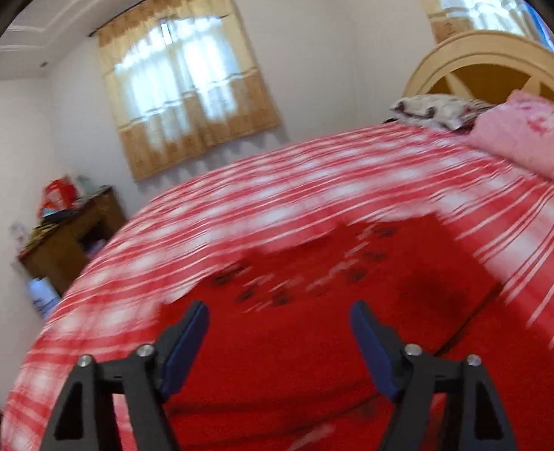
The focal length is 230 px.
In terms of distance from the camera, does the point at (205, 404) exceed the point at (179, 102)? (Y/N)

N.

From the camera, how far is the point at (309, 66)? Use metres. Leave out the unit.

1.74

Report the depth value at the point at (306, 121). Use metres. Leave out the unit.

1.97

